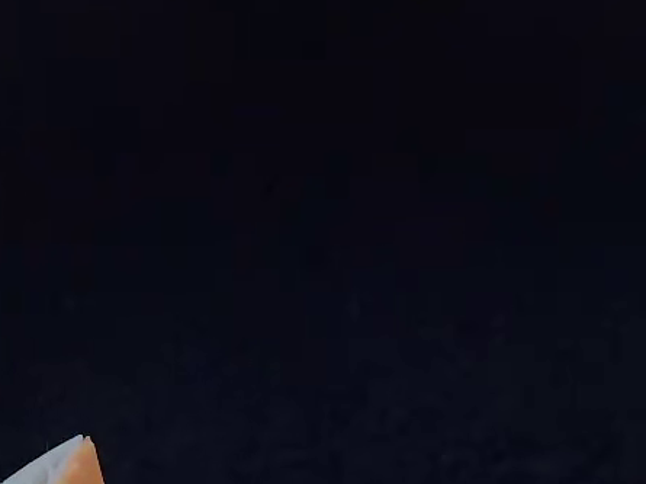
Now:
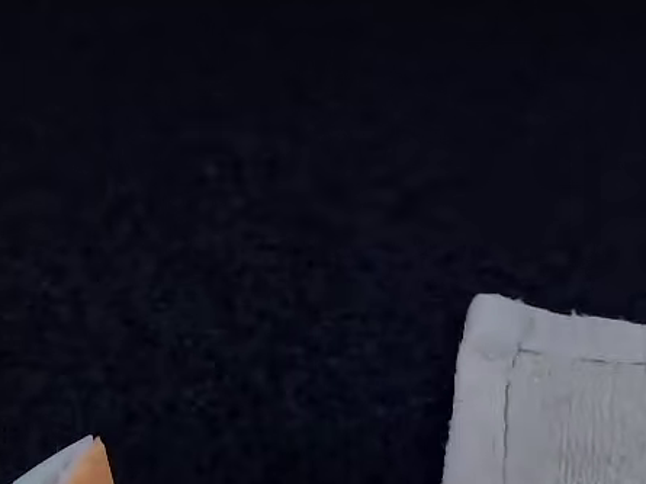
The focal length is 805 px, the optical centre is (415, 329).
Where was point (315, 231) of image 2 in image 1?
out of view
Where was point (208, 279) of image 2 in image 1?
out of view
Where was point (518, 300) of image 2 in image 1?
out of view
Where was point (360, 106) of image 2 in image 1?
hidden
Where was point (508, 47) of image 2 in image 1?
[124, 417]
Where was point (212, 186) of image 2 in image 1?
out of view
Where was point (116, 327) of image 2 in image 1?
out of view
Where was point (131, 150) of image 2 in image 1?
out of view
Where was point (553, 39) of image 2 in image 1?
[154, 403]
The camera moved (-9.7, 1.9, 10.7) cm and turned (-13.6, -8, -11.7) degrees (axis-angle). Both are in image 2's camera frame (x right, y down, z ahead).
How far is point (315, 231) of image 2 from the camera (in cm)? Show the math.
Match in image 1: out of view, so can't triangulate
Depth ≈ 17.8 cm
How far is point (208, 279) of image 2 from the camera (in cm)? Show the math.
Match in image 1: out of view, so can't triangulate
Depth ≈ 17.0 cm
